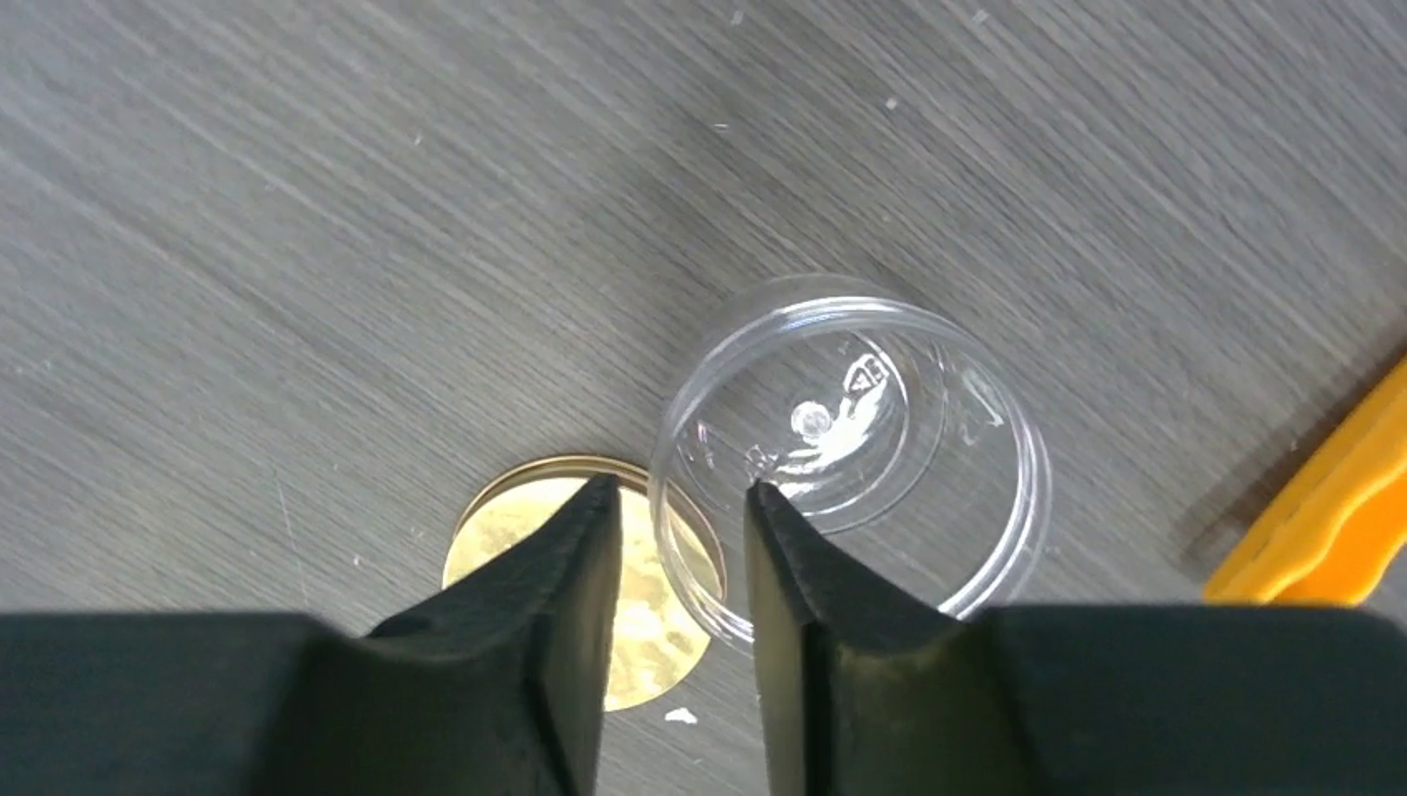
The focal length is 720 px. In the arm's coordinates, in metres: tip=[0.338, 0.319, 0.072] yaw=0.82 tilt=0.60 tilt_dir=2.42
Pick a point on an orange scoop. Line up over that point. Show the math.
Orange scoop: pixel (1311, 556)
Where the gripper would land: (686, 419)
Offset right in the image ≈ 0.163 m
Offset up in the image ≈ -0.030 m
Image right, in the arm's axes = (cos(yaw), sin(yaw)) = (cos(0.82), sin(0.82)) = (0.682, 0.731)
Image up, in the arm's axes = (-sin(yaw), cos(yaw)) = (-0.731, 0.682)
Move = offset right × image right + offset up × image up = 0.163 × (0.682, 0.731) + (-0.030) × (-0.731, 0.682) = (0.133, 0.099) m
Goal = tip + move = (0.338, 0.319) + (0.133, 0.099) = (0.471, 0.418) m
Distance to move = √(0.133² + 0.099²) = 0.166 m
Lined up before the move (within 0.02 m)? 0.166 ≥ 0.02, so no
